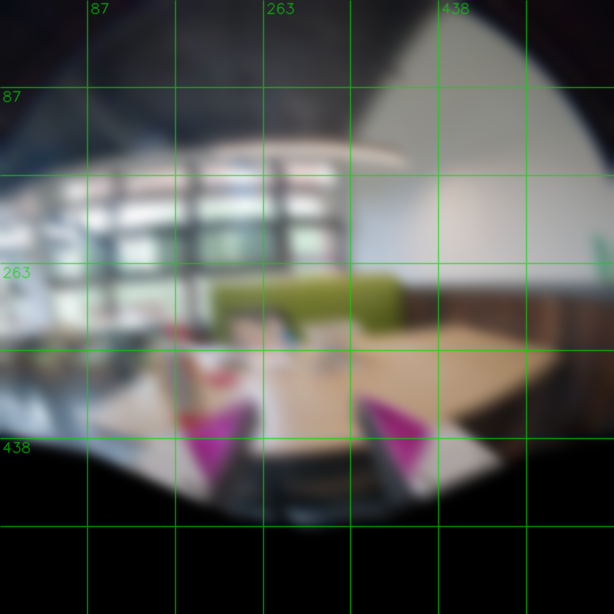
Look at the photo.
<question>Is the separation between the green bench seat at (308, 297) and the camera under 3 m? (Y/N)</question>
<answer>Y</answer>
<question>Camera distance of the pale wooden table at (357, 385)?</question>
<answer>0.52 m</answer>
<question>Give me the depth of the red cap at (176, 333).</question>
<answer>0.35 m</answer>
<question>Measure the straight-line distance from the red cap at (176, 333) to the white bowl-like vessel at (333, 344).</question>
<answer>0.47 m</answer>
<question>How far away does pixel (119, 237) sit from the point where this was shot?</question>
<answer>2.58 m</answer>
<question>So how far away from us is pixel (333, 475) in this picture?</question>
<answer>1.09 m</answer>
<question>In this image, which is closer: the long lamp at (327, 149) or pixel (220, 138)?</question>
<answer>the long lamp at (327, 149)</answer>
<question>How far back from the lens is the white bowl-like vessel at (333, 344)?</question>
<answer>0.72 m</answer>
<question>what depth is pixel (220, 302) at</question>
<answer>1.48 m</answer>
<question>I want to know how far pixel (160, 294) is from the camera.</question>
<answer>2.91 m</answer>
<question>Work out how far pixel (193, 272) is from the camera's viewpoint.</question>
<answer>3.03 m</answer>
